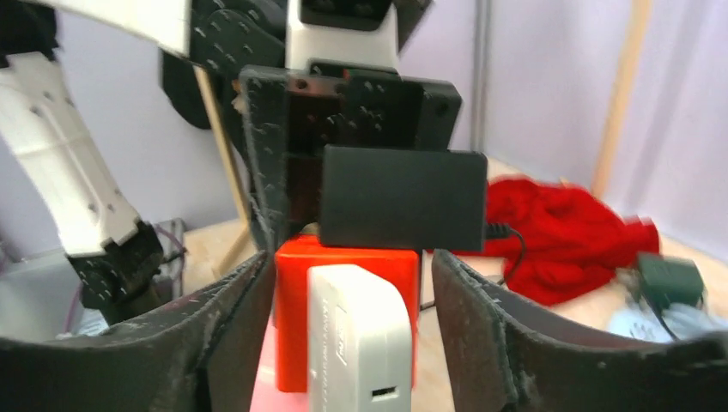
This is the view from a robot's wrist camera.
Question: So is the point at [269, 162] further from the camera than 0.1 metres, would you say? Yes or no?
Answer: yes

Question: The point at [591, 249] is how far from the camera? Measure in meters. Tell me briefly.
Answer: Roughly 0.486 metres from the viewpoint.

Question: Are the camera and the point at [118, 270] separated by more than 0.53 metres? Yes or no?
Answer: no

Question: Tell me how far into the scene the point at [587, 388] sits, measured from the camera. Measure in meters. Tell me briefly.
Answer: 0.050 metres, roughly.

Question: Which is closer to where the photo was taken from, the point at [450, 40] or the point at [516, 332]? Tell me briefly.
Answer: The point at [516, 332], it seems.

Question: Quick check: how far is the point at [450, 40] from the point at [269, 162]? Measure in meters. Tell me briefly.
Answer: Close to 0.776 metres.

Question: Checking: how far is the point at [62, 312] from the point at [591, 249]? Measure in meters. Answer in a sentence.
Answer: It comes to 0.750 metres.

